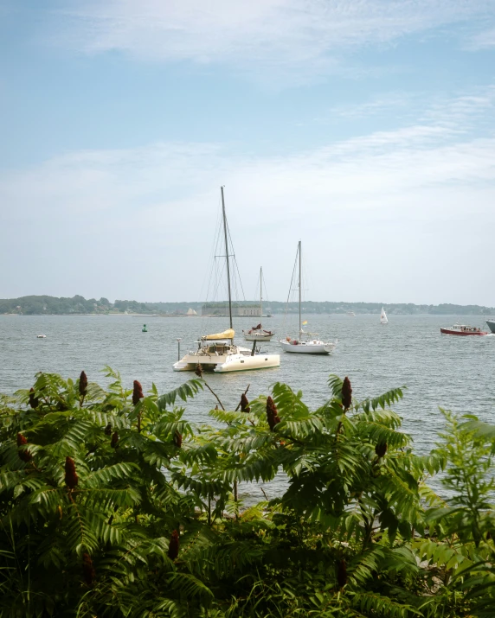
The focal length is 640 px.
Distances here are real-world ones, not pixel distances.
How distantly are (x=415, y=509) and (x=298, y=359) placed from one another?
74.0m

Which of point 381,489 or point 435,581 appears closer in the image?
point 381,489

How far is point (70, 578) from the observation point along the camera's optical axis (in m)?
4.15

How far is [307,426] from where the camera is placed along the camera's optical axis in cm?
442

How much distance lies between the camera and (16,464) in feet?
14.6

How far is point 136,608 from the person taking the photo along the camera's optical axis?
3.98 m

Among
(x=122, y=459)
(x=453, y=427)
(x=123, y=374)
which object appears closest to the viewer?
(x=453, y=427)

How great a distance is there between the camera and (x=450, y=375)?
192 feet

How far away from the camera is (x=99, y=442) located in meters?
5.09

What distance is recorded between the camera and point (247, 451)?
14.1 feet

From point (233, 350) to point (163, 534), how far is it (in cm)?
5506

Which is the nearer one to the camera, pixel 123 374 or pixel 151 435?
pixel 151 435

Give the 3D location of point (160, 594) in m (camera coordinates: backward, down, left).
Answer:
(-4.14, 1.85, 0.56)

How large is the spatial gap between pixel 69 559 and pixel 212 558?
962 millimetres

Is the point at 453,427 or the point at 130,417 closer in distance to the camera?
the point at 453,427

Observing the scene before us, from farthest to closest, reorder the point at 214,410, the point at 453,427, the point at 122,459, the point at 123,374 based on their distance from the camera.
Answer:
the point at 123,374 → the point at 214,410 → the point at 122,459 → the point at 453,427

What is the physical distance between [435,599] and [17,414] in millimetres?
3529

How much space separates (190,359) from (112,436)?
53451 millimetres

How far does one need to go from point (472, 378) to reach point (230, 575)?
5555cm

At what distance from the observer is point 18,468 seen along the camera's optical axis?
4.48 metres

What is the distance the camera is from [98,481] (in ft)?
13.9

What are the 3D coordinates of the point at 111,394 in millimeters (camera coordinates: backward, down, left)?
(-5648, 758, 1205)

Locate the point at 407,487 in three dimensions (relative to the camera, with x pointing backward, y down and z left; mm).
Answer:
(-4324, 1207, -1081)
